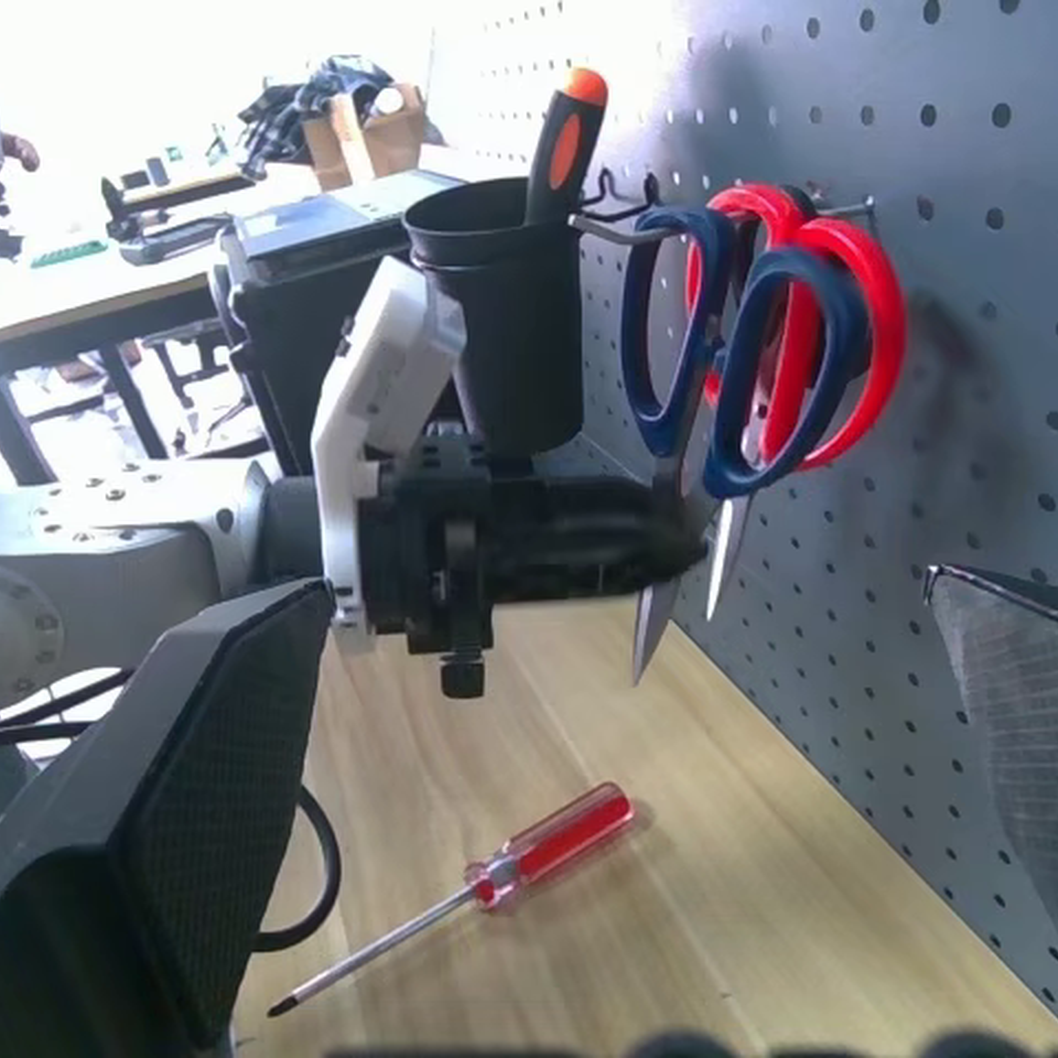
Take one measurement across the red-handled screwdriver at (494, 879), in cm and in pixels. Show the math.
True size ≈ 17.7 cm
Edges: (282, 1013), (625, 797)
Size in the image = √((625 - 282)² + (1013 - 797)²) = 405 px
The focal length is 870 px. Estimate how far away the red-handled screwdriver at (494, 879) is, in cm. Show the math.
Distance from the camera = focal length × true size / size in the image = 870 × 17.7 / 405 = 38.0 cm
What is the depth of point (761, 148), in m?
0.307
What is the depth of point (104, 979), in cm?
6.2
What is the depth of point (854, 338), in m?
0.227
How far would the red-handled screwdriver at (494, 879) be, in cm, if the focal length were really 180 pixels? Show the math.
Distance from the camera = focal length × true size / size in the image = 180 × 17.7 / 405 = 7.9 cm
